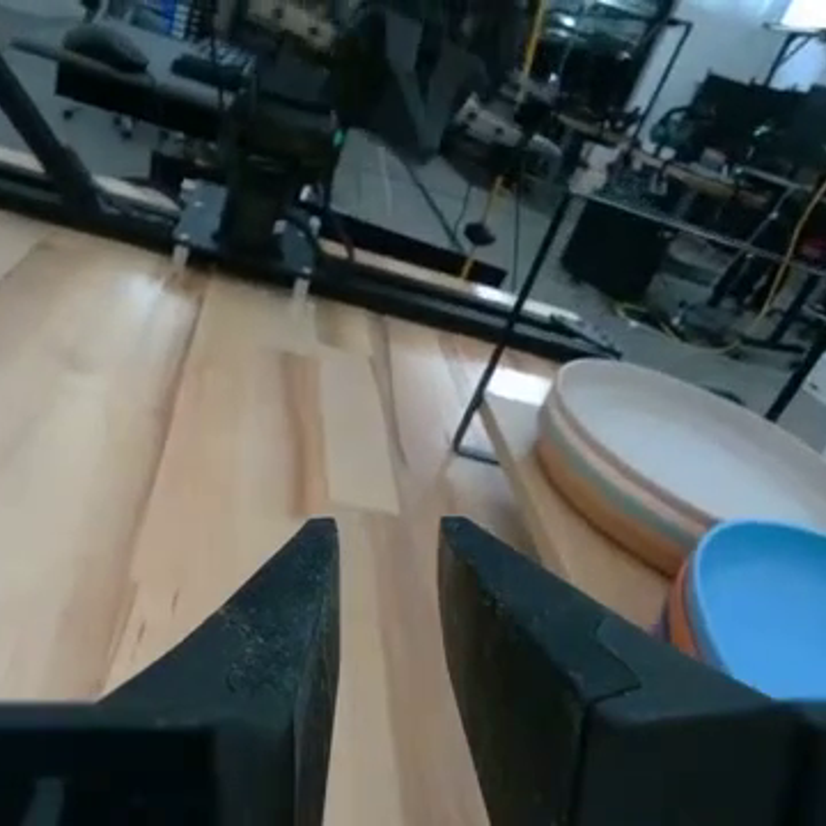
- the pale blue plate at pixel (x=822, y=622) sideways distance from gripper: right 0.180 m
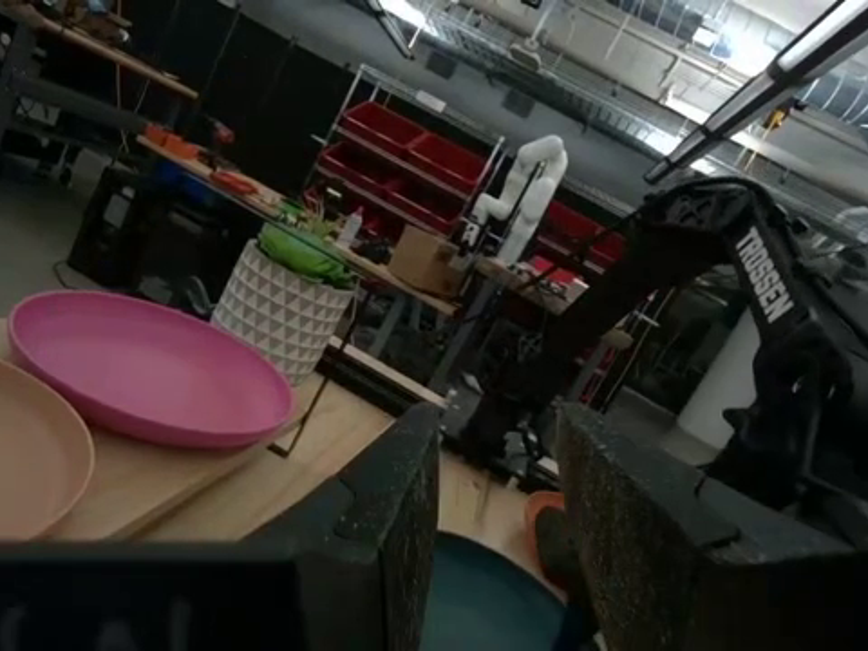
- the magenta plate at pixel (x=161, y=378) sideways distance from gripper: left 0.239 m
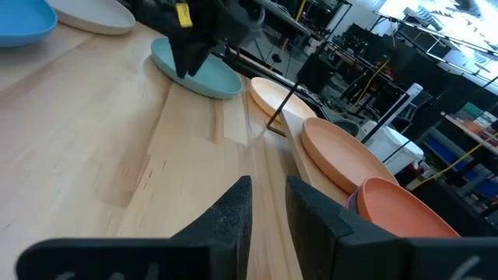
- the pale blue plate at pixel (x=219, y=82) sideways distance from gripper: left 0.068 m
